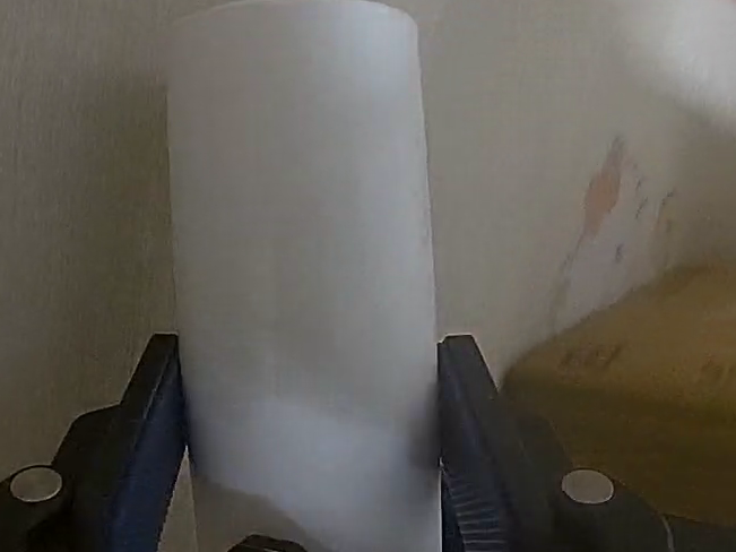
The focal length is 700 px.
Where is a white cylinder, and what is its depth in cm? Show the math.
Pixel: (294, 104)
Edge pixels: (178, 317), (434, 306)
Span in pixels = √((434 - 178)² + (317 - 306)²) = 256 px
Real span ≈ 4.0 cm
Depth = focal length · real span / span in pixels = 700 · 4.0 / 256 = 10.9 cm
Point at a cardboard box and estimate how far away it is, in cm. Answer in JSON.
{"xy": [734, 395], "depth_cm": 17.2}
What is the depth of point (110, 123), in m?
0.12
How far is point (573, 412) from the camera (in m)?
0.20
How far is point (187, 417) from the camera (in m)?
0.10
